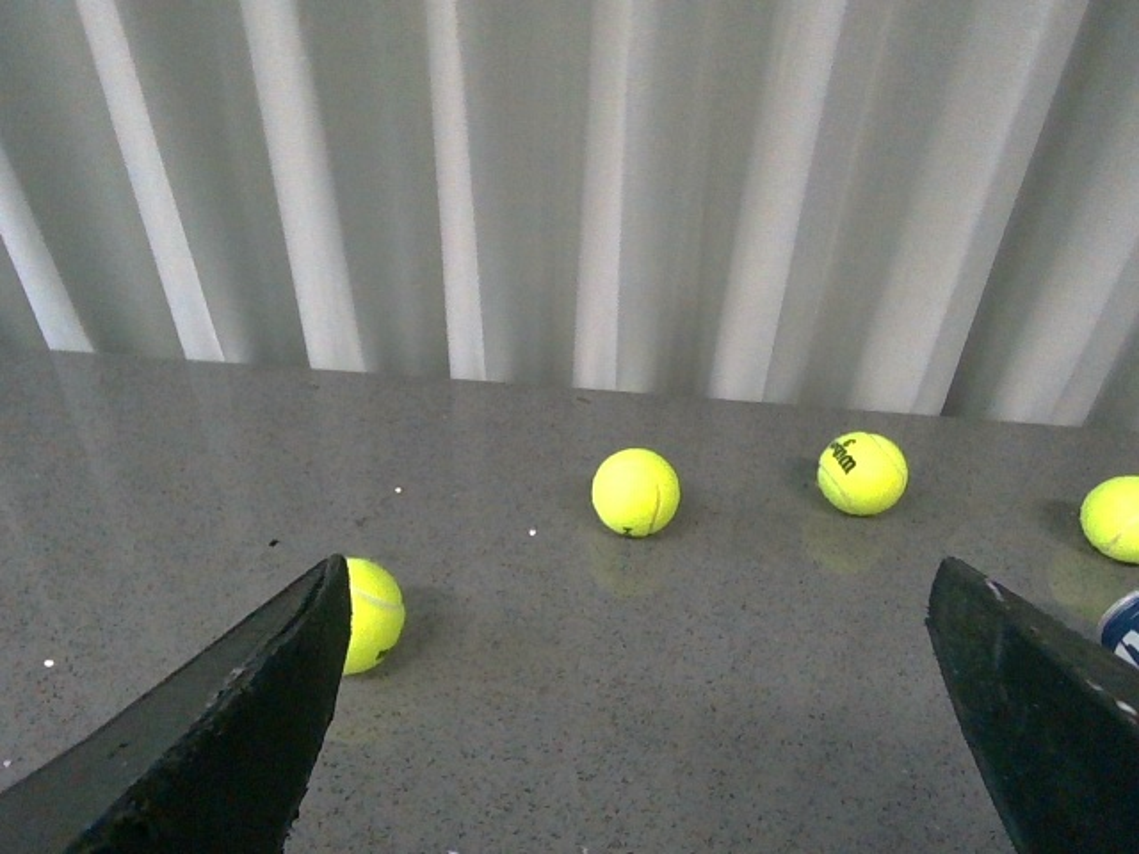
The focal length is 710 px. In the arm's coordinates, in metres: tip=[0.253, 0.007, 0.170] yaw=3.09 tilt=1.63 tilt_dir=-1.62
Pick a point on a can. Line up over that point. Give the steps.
Can: at (1116, 630)
Where the gripper would land: below the picture
Offset right in the picture ≈ 0.286 m
Offset up in the picture ≈ 0.205 m
Picture right, in the arm's axes = (cos(yaw), sin(yaw)) = (cos(3.09), sin(3.09)) = (-0.999, 0.052)
Picture up, in the arm's axes = (-sin(yaw), cos(yaw)) = (-0.052, -0.999)
Move = offset right * picture right + offset up * picture up = 0.286 * (-0.999, 0.052) + 0.205 * (-0.052, -0.999) = (-0.296, -0.190) m
New position = tip + move = (0.253, 0.007) + (-0.296, -0.190) = (-0.043, -0.183) m
Length of the move = sqrt((-0.296)^2 + (-0.190)^2) = 0.352 m
Already lined up (within 0.02 m)? 0.352 >= 0.02, so no
